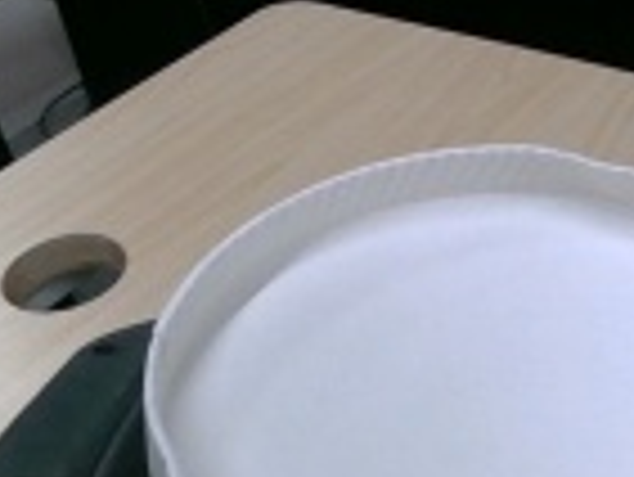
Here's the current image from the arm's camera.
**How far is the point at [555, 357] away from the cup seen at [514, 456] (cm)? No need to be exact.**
1

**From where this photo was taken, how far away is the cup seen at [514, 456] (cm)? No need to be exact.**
7

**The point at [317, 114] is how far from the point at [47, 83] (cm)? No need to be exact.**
146

